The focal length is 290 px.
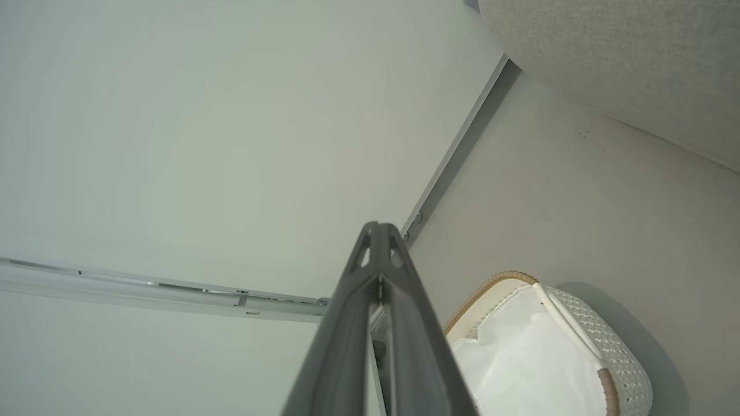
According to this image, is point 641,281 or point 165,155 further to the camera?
point 165,155

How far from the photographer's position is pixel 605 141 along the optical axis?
1.554 ft

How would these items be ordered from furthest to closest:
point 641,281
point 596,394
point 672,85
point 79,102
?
point 79,102
point 641,281
point 596,394
point 672,85

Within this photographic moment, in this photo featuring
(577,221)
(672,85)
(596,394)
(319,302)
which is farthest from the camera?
(319,302)

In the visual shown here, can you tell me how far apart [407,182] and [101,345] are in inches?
32.90

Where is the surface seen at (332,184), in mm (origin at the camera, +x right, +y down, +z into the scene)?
(-101, -60, 771)

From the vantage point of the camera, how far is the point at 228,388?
2.155ft

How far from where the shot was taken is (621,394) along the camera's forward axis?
266 mm

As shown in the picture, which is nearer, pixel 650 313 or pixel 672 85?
pixel 672 85

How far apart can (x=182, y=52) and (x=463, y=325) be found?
748mm

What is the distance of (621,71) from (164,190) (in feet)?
2.820

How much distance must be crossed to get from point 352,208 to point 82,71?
65.3 cm

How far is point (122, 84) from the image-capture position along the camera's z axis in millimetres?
554

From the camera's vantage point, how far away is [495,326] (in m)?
0.493

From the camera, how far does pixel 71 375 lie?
55.2 cm

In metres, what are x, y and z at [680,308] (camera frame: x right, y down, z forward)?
(0.393, 0.130, 0.339)

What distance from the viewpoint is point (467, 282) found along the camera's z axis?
692mm

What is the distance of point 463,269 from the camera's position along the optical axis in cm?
71.4

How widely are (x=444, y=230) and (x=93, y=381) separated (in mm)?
892

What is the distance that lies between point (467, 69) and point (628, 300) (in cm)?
54.3

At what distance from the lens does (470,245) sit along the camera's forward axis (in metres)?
0.714

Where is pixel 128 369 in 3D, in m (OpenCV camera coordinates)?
(-0.536, 0.363, 0.604)
